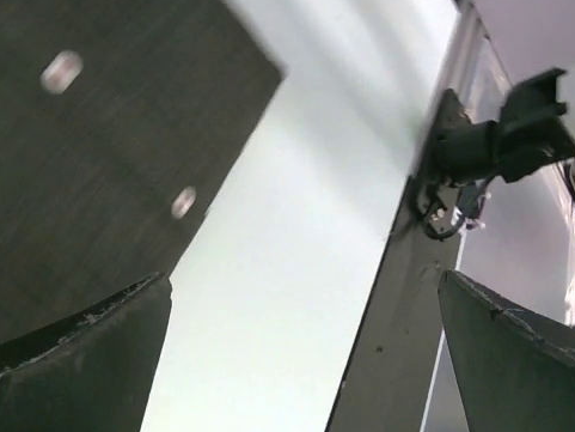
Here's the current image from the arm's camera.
Operator: What is the depth value of the point at (331,24)? No need to be exact. Write numbers in words.
Robot: seventeen inches
Operator: Between the point at (111,115) and the point at (331,24), how far is it? No need to be exact. Write numbers in words.
Robot: ten inches
Operator: From the camera, how far is the point at (424,253)? No need to be exact. Write numbers in words.
Robot: nineteen inches
Operator: What's the z-distance of the point at (479,360) from the camera? No need to be exact. Write numbers in words.
Robot: four inches
Operator: The point at (350,288) or the point at (502,55): which one is nearer the camera?
Robot: the point at (350,288)
Operator: distance from camera to the point at (111,115)? No need to be exact. Write numbers in words.
Robot: ten inches
Operator: Range to the point at (539,30)? No need to be exact. Write numbers in words.
Robot: twenty-eight inches
